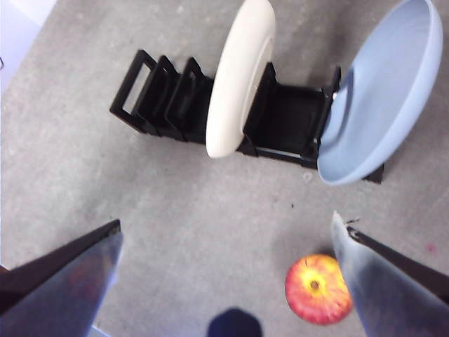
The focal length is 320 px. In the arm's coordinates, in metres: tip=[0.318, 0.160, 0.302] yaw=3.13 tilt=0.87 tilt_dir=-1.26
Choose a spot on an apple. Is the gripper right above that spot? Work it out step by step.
Apple: pixel (317, 289)
Spot straight below the gripper: (305, 282)
Error right in the image ≈ 0.011 m
Error up in the image ≈ -0.006 m
Image right, in the arm's axes = (cos(yaw), sin(yaw)) = (cos(3.13), sin(3.13)) = (-1.000, 0.012)
Image up, in the arm's axes = (-sin(yaw), cos(yaw)) = (-0.012, -1.000)
Move = error right · image right + error up · image up = 0.011 · (-1.000, 0.012) + (-0.006) · (-0.012, -1.000) = (-0.011, 0.006) m
Target = tip + move = (0.318, 0.160) + (-0.011, 0.006) = (0.307, 0.166) m
Distance to move = √((-0.011)² + 0.006²) = 0.013 m
Lined up (within 0.02 m)? 0.013 < 0.02, so yes
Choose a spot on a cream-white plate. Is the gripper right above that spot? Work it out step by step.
Cream-white plate: pixel (240, 78)
Spot straight below the gripper: (305, 282)
Error right in the image ≈ -0.028 m
Error up in the image ≈ 0.176 m
Image right, in the arm's axes = (cos(yaw), sin(yaw)) = (cos(3.13), sin(3.13)) = (-1.000, 0.012)
Image up, in the arm's axes = (-sin(yaw), cos(yaw)) = (-0.012, -1.000)
Move = error right · image right + error up · image up = -0.028 · (-1.000, 0.012) + 0.176 · (-0.012, -1.000) = (0.026, -0.176) m
Target = tip + move = (0.318, 0.160) + (0.026, -0.176) = (0.344, -0.016) m
Distance to move = √(0.026² + (-0.176)²) = 0.178 m
Lined up (within 0.02 m)? 0.178 ≥ 0.02, so no
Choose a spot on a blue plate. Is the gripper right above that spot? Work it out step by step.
Blue plate: pixel (382, 92)
Spot straight below the gripper: (305, 282)
Error right in the image ≈ 0.106 m
Error up in the image ≈ 0.190 m
Image right, in the arm's axes = (cos(yaw), sin(yaw)) = (cos(3.13), sin(3.13)) = (-1.000, 0.012)
Image up, in the arm's axes = (-sin(yaw), cos(yaw)) = (-0.012, -1.000)
Move = error right · image right + error up · image up = 0.106 · (-1.000, 0.012) + 0.190 · (-0.012, -1.000) = (-0.108, -0.189) m
Target = tip + move = (0.318, 0.160) + (-0.108, -0.189) = (0.210, -0.029) m
Distance to move = √((-0.108)² + (-0.189)²) = 0.218 m
Lined up (within 0.02 m)? 0.218 ≥ 0.02, so no
